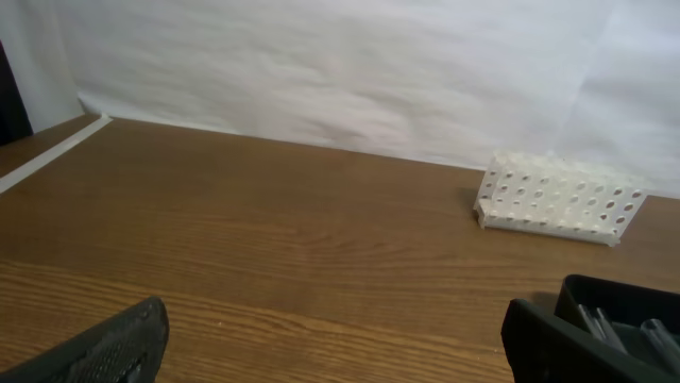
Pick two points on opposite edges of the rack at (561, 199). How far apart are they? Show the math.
Real size ≈ 10.0 cm
Edge pixels: (555, 235), (566, 159)
Size in the image = √((566 − 555)² + (235 − 159)²) = 77 px
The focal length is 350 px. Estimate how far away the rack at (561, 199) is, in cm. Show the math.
Distance from the camera = focal length × real size / size in the image = 350 × 10.0 / 77 = 45.5 cm
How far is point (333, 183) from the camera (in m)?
0.526
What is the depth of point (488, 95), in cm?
55.7
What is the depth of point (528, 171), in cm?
42.6
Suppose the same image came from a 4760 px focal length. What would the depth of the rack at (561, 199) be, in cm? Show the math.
Distance from the camera = focal length × real size / size in the image = 4760 × 10.0 / 77 = 618.2 cm
